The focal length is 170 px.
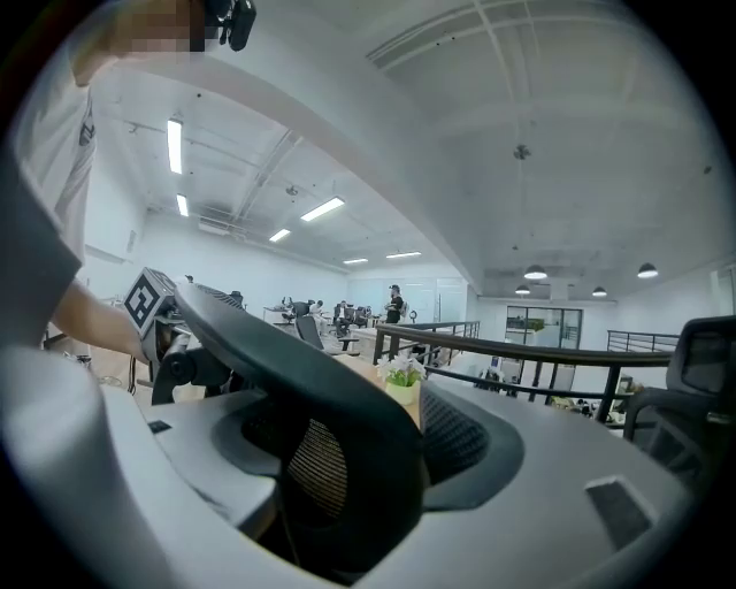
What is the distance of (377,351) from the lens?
130.6cm

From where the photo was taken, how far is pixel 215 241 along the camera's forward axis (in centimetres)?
423.0

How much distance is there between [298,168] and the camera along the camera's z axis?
8.568 ft

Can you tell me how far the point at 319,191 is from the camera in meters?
3.307

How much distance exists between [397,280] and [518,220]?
3557 mm

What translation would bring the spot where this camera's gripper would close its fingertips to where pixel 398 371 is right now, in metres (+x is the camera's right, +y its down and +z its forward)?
(0.134, 0.271, 0.565)

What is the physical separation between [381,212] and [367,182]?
288.5 centimetres

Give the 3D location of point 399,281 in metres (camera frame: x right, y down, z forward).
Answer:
(0.980, -0.342, 5.232)

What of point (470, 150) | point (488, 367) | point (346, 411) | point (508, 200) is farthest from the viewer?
point (488, 367)

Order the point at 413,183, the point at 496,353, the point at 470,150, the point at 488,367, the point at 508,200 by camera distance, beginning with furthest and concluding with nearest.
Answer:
the point at 488,367 > the point at 508,200 > the point at 470,150 > the point at 413,183 > the point at 496,353

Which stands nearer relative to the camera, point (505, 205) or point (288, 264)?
point (505, 205)

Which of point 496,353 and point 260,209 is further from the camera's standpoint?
point 260,209

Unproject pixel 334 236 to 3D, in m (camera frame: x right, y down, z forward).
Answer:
(-1.144, -1.913, 5.693)

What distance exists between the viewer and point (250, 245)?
501.6cm

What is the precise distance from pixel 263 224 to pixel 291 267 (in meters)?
1.785

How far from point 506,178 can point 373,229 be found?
3533 millimetres

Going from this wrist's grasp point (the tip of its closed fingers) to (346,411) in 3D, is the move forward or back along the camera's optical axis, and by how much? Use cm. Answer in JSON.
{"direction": "back", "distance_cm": 2.3}

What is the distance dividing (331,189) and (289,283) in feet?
12.845

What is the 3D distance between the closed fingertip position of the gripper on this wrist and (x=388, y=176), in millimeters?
1446

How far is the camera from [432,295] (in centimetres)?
473.9

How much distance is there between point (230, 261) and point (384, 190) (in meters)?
5.539

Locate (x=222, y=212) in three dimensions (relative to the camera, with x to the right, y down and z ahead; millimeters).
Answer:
(-4001, -2214, 3693)

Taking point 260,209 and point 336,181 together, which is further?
point 260,209

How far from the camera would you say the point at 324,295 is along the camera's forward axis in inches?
258.29

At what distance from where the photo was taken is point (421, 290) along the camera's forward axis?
4.896m

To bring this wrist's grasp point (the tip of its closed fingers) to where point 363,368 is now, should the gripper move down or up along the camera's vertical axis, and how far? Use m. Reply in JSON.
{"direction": "down", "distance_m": 0.425}

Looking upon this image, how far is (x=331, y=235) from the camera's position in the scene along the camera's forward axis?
220.36 inches
